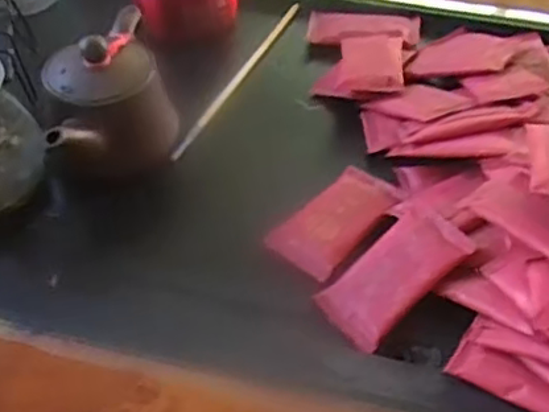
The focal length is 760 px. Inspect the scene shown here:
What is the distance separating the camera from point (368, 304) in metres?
0.44

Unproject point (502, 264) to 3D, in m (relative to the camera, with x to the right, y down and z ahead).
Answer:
(0.128, 0.033, 0.420)

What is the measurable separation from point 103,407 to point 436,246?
0.21 m

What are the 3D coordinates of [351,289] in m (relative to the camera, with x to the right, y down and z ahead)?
(0.046, 0.050, 0.451)

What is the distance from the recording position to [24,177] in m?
0.50

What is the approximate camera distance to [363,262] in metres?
0.46

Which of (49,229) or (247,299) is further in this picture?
(49,229)

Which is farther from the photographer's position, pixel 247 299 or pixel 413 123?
pixel 413 123

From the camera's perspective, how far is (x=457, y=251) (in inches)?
17.00

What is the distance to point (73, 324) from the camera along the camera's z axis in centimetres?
44.0

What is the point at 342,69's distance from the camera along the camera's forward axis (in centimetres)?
59.0

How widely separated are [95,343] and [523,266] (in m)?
0.24

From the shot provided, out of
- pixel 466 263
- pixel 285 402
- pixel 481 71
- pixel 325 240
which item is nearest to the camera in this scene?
pixel 285 402

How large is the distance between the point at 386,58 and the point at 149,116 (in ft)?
0.63

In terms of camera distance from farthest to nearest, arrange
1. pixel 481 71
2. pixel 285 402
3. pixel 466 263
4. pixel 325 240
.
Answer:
pixel 481 71 → pixel 325 240 → pixel 466 263 → pixel 285 402

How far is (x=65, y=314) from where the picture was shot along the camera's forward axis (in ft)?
1.47

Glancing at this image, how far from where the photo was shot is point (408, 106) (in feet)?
1.78

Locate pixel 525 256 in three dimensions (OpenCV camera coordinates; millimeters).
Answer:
(138, 28, 411)

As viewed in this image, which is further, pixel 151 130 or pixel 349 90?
pixel 349 90

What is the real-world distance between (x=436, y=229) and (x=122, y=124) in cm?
21.3

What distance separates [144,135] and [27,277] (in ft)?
0.39

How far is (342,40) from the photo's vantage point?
2.014ft

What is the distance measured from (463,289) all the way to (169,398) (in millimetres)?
175
